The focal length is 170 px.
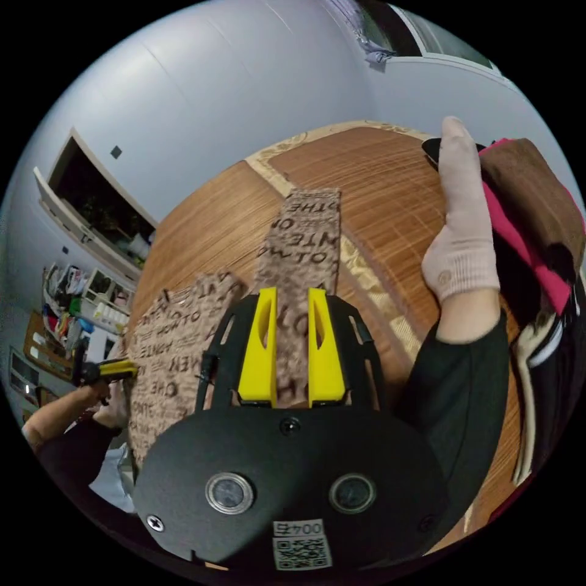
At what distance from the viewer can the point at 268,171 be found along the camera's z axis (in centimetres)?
59.3

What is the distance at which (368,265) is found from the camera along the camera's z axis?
25.5cm

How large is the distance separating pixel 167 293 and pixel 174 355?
7.74 inches

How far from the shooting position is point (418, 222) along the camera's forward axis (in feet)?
0.848

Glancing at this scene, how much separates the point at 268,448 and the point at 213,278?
14.41 inches

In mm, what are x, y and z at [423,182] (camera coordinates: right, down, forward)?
(326, -295, 304)

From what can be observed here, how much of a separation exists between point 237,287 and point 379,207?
1.093 feet

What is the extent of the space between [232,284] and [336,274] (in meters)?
0.195

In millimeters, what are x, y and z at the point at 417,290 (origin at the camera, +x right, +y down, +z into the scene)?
(175, -12, 211)

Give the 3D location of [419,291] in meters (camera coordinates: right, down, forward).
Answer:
(0.177, -0.011, 0.209)

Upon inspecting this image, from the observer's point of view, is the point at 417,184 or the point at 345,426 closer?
the point at 345,426

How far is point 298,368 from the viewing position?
209 millimetres

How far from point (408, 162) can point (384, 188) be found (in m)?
0.212

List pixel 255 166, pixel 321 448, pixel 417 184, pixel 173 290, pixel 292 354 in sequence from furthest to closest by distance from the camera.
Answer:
pixel 255 166
pixel 173 290
pixel 417 184
pixel 292 354
pixel 321 448

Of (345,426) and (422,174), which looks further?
(422,174)

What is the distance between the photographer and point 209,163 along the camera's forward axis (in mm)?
1179

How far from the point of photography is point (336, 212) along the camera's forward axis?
0.329 metres

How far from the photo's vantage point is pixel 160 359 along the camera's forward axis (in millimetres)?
319

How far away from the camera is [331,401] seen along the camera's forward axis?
0.203ft

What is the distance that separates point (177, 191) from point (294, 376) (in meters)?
1.999

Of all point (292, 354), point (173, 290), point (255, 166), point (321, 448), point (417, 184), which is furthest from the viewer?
point (255, 166)

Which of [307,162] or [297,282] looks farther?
[307,162]

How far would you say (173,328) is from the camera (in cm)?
34.5
